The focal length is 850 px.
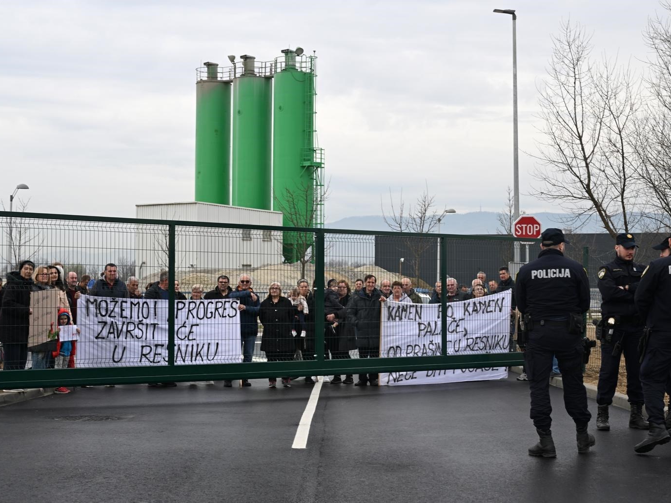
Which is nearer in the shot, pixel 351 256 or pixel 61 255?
pixel 61 255

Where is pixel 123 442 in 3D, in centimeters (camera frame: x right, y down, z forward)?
(-204, 184, 813)

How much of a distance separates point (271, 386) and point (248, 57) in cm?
4577

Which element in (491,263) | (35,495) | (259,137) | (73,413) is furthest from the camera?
(259,137)

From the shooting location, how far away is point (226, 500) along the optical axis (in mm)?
5906

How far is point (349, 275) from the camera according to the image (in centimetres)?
1370

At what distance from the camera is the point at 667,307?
7.92 m

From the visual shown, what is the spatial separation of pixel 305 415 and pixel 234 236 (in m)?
3.53

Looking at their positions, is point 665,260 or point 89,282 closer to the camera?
point 665,260

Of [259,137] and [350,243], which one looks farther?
[259,137]

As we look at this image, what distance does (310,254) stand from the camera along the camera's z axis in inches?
531

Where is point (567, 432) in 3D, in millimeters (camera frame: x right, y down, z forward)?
(2429, 1899, 8871)

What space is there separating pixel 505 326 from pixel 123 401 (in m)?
6.81

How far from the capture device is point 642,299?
8061 mm

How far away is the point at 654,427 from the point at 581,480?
138 cm

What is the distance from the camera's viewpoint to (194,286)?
12.6 metres

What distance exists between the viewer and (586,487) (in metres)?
6.43

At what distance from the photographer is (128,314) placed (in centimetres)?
1211

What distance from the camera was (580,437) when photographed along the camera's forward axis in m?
7.75

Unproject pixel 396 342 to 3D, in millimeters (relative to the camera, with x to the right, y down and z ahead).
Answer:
(1002, 1492, 13927)

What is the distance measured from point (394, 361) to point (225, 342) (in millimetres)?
2845

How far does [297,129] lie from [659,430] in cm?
4616

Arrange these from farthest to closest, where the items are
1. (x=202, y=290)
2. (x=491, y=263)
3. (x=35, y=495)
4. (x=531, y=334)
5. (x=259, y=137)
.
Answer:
(x=259, y=137) > (x=491, y=263) > (x=202, y=290) > (x=531, y=334) > (x=35, y=495)
